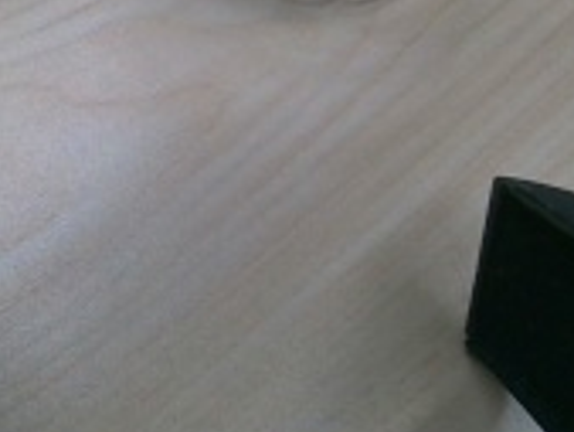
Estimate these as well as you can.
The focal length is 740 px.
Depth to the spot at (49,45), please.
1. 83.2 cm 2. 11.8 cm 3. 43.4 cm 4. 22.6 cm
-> 2
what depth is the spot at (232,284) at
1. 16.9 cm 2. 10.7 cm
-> 2
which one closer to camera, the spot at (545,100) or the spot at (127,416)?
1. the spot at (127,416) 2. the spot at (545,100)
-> 1
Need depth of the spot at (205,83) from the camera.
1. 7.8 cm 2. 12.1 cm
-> 2
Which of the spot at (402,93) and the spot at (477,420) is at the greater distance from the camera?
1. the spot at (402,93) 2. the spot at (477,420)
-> 1
